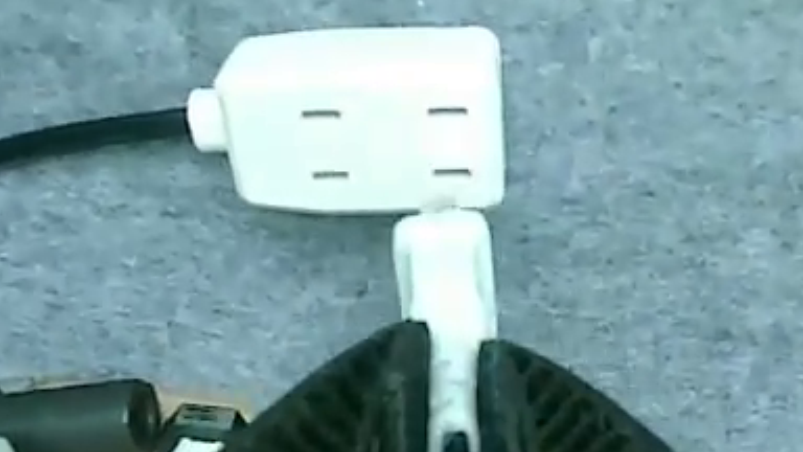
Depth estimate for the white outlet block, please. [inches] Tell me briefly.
6.3 inches, roughly.

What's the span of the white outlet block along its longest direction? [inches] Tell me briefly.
Looks like 2.2 inches.

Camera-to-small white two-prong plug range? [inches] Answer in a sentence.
The camera is 5.6 inches from the small white two-prong plug.

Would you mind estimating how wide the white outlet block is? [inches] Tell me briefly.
My estimate is 1.3 inches.

